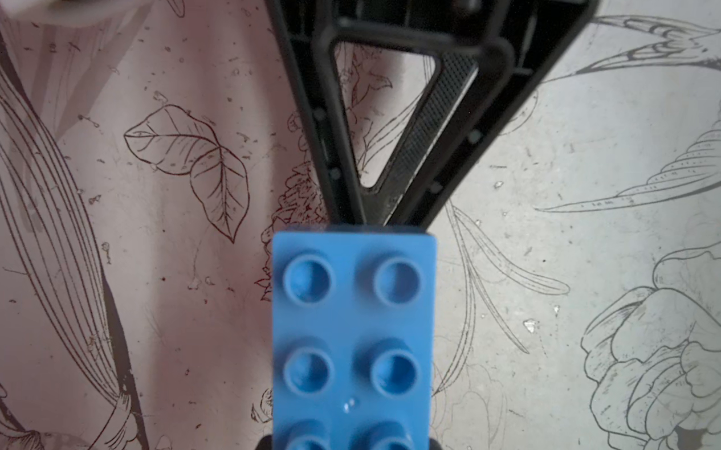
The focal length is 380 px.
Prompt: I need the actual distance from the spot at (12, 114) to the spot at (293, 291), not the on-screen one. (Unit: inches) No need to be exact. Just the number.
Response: 7

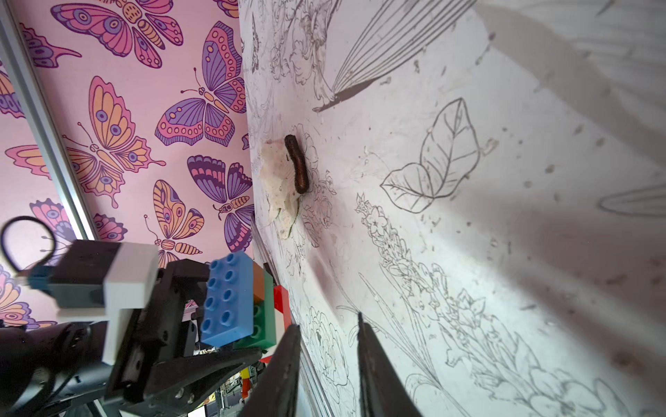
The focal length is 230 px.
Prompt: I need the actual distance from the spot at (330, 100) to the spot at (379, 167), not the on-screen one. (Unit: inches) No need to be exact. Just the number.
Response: 3

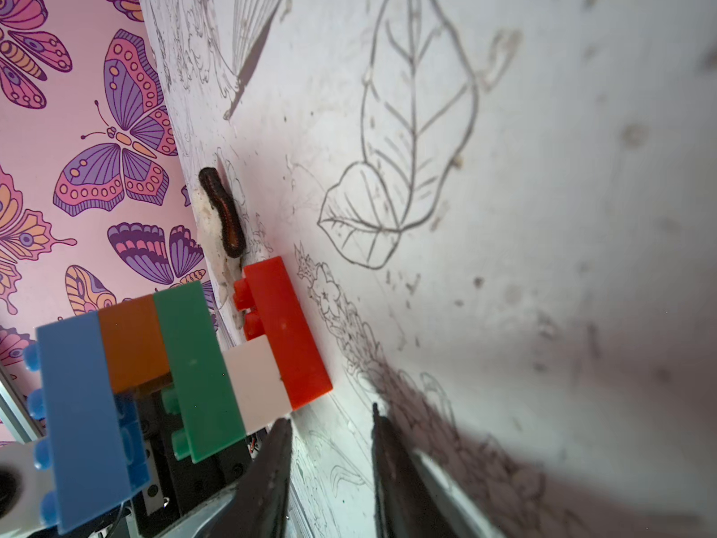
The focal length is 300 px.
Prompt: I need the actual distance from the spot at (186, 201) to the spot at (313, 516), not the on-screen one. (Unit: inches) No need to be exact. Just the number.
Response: 21

